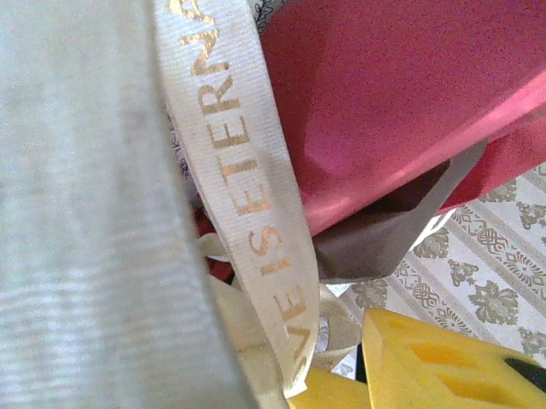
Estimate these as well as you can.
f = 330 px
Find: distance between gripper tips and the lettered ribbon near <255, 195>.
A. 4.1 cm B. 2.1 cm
A. 4.1 cm
